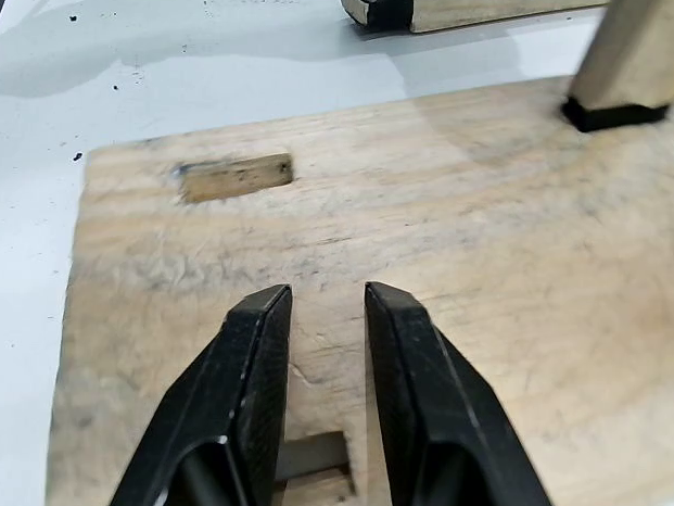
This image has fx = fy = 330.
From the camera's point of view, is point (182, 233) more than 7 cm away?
yep
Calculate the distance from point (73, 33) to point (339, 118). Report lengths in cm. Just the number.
19.1
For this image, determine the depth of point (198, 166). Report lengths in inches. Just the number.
5.1
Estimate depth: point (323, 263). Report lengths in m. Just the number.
0.111
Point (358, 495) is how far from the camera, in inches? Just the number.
3.1
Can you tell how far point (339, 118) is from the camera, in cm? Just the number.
14.5
